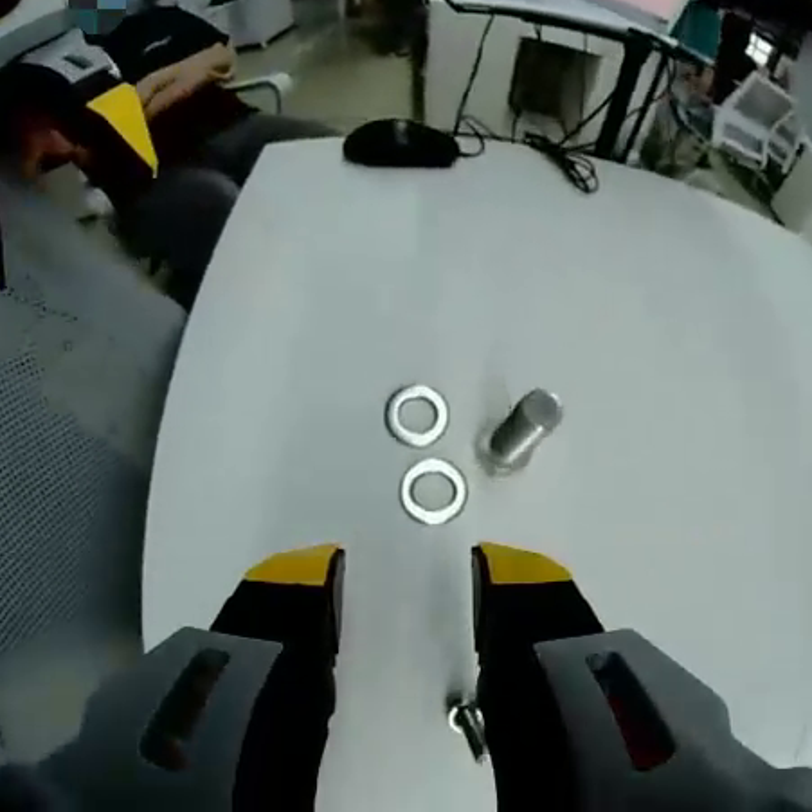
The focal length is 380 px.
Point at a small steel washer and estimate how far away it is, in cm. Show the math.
Pixel: (416, 393)
Edges: (386, 416), (447, 416)
Size in the image = 447 - 386 = 61 px
Physical size: about 3.5 cm
Depth = focal length * physical size / size in the image = 380 * 3.5 / 61 = 21.8 cm
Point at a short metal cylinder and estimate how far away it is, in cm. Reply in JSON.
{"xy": [537, 415], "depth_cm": 14.6}
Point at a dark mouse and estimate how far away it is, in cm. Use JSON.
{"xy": [386, 141], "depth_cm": 31.3}
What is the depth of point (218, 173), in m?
0.664
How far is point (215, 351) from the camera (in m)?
0.239
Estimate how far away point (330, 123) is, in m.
1.848
